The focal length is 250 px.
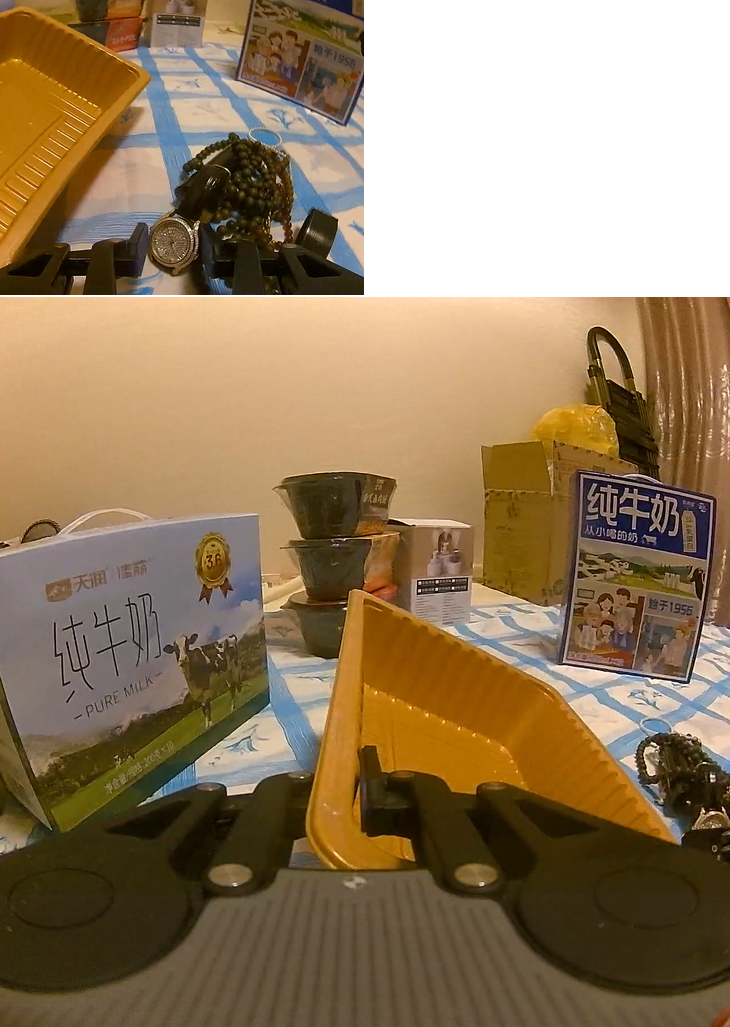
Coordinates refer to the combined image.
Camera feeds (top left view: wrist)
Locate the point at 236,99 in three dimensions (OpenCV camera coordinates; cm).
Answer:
(8.4, -7.5, 38.8)

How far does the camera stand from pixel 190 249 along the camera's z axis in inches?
5.76

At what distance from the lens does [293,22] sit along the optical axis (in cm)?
36.8

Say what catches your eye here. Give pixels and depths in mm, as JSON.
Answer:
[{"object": "counter", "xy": [346, 171], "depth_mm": 271}, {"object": "watch", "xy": [173, 245], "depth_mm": 150}, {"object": "beads", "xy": [247, 184], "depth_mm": 192}]

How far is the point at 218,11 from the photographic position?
113.1 cm

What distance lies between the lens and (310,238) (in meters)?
0.15

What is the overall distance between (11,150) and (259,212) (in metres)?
0.22

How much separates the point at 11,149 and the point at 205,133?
20.9cm

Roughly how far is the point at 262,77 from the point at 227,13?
88.8 cm

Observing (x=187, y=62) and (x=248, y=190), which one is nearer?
(x=248, y=190)

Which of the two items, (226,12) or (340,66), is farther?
(226,12)

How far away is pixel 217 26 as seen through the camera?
3.419ft

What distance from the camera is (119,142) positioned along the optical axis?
26.2 cm

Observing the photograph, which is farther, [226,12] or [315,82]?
[226,12]

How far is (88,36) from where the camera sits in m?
0.50

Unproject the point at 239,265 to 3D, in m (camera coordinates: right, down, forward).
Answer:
(0.018, 0.037, 0.073)

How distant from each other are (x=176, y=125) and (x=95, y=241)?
0.575ft

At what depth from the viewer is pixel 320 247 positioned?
14.4 centimetres
